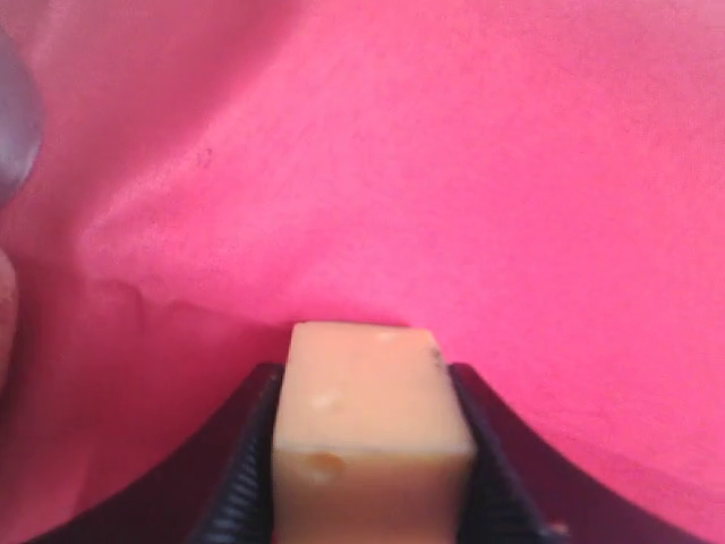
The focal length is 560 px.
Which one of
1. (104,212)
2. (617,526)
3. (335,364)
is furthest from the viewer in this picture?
(104,212)

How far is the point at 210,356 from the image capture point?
127 mm

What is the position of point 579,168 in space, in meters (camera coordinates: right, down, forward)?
(0.056, -0.021, 0.144)

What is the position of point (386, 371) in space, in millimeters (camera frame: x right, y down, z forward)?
(5, 22, 103)

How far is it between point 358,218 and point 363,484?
0.067 metres

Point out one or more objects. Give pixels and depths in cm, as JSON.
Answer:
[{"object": "cheese block", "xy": [374, 421], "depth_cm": 8.8}]

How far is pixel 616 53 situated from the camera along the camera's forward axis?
0.147 m

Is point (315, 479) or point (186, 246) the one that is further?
point (186, 246)

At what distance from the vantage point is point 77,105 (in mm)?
130

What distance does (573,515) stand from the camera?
66mm

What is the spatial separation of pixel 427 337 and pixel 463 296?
0.073ft

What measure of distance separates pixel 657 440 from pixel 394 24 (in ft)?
0.401

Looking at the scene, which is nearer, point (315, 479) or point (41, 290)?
point (315, 479)

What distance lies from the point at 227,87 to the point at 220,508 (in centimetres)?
9.7

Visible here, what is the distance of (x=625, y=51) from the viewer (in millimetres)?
148

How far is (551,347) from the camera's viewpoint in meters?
0.138

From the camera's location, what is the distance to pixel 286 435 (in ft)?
0.283

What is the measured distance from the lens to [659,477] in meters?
0.138
